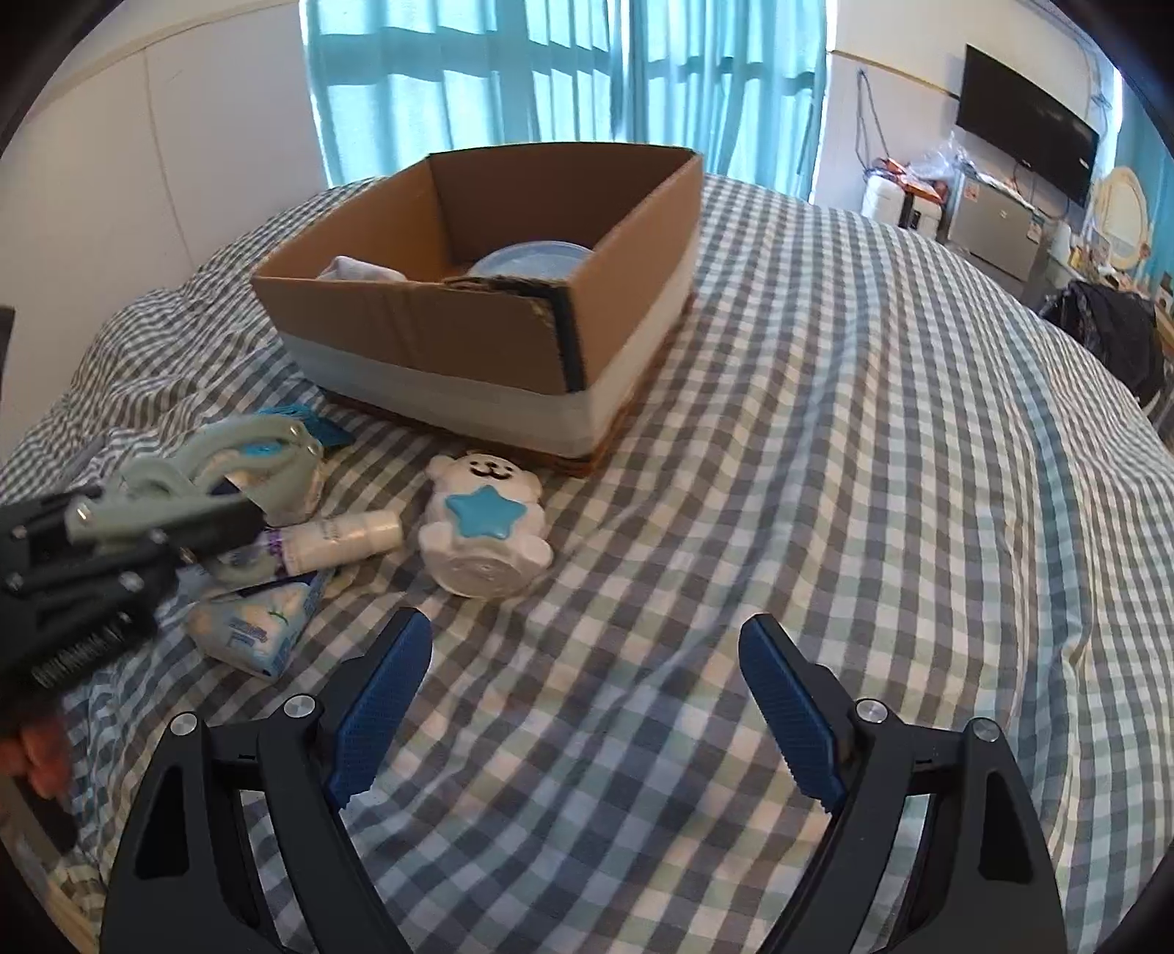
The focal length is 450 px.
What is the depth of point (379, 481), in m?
0.224
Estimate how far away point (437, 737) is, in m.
0.143
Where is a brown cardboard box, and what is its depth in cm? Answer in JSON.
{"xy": [499, 359], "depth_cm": 16.3}
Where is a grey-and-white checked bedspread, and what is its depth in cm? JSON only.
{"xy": [862, 448], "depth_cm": 19.2}
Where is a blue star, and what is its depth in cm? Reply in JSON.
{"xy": [483, 511], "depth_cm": 16.6}
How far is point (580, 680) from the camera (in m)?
0.151
